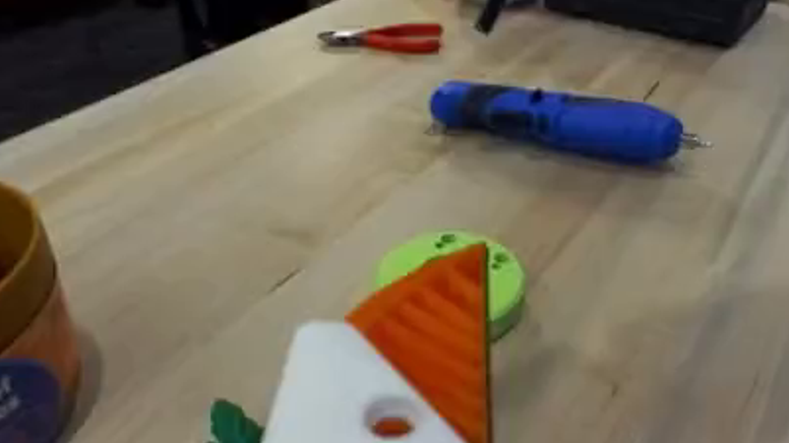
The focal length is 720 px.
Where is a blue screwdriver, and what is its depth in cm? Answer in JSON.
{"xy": [610, 128], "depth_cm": 55.0}
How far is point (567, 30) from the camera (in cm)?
81.5
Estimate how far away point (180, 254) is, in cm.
46.7
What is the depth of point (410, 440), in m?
0.127
